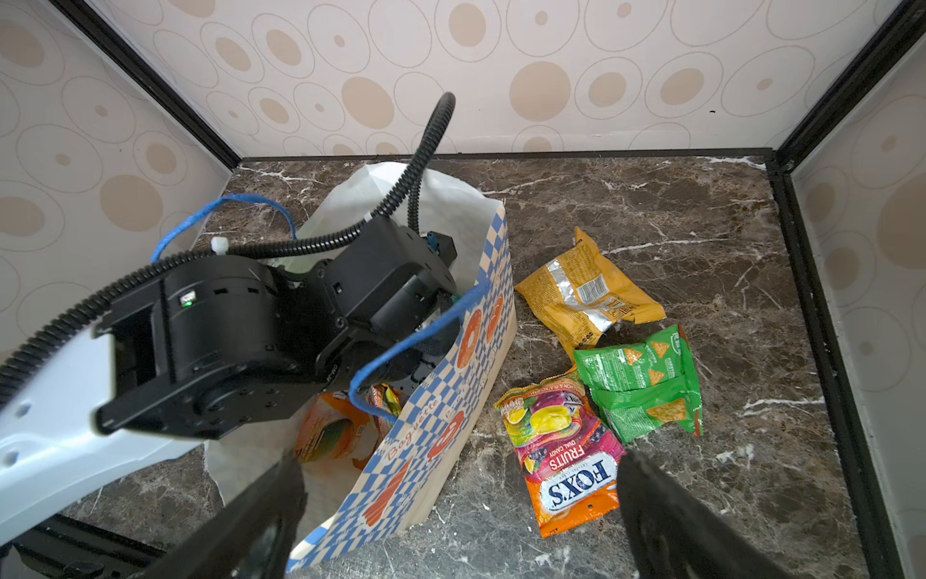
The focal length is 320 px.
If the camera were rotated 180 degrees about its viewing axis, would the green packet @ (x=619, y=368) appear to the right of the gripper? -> no
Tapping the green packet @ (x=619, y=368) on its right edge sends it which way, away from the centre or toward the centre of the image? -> toward the centre
